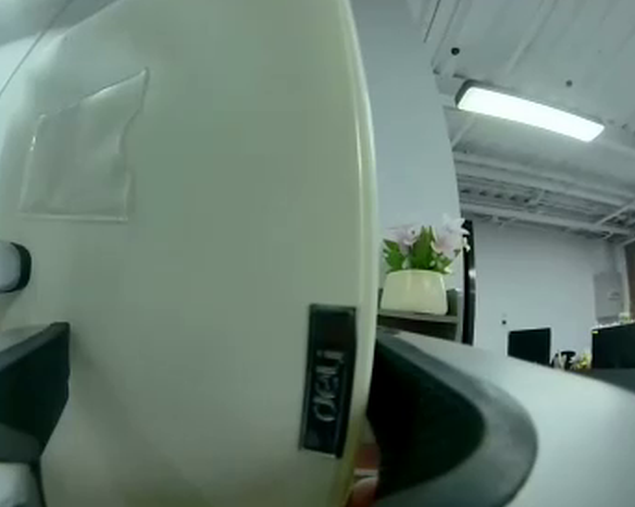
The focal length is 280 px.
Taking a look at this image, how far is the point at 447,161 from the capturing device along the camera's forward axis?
753 mm

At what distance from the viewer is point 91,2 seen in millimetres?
758

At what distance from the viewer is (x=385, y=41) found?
84.3cm

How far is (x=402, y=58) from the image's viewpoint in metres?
0.829

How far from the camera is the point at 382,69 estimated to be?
2.652ft

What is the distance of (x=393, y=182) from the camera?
721 millimetres

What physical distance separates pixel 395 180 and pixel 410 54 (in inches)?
19.92

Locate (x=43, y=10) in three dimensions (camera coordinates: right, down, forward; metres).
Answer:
(-1.568, -1.459, 0.706)

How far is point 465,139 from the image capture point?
2.399m

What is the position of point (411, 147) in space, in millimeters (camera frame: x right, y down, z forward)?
(267, -272, 750)

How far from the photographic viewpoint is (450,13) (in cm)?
126.7

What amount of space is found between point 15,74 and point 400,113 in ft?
5.550

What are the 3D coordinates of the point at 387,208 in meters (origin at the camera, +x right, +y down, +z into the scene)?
(0.172, -0.104, 0.702)

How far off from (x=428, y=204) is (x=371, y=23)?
2.376 ft

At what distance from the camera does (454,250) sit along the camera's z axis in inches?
21.82
